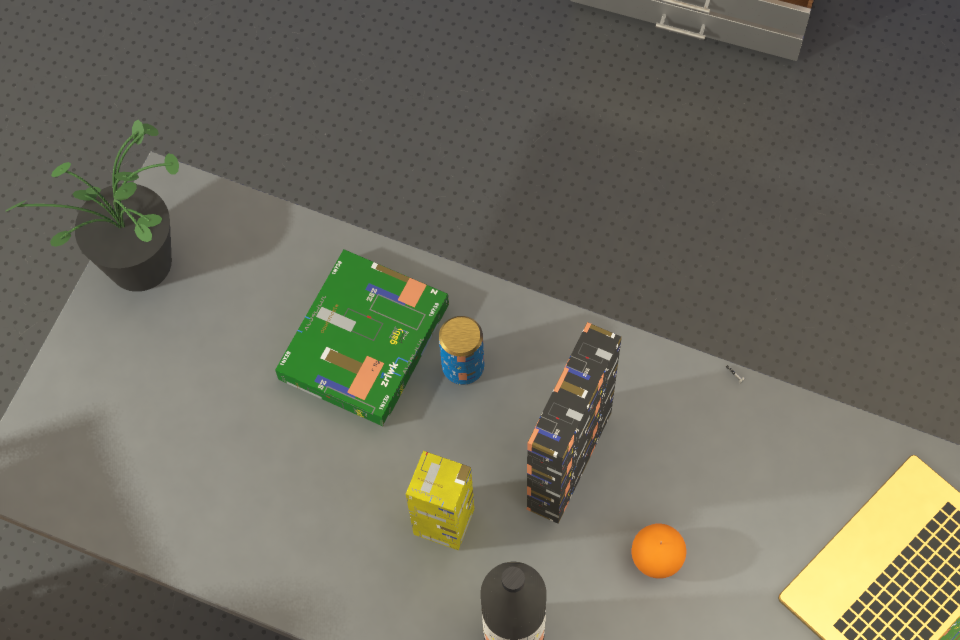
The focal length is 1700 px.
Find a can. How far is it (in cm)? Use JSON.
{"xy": [461, 350], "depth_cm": 252.5}
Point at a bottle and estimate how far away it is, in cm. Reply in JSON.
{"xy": [513, 603], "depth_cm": 221.6}
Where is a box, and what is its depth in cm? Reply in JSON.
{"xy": [440, 500], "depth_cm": 235.4}
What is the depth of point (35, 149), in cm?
357.7
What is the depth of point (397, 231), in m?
3.48
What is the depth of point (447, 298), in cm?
266.1
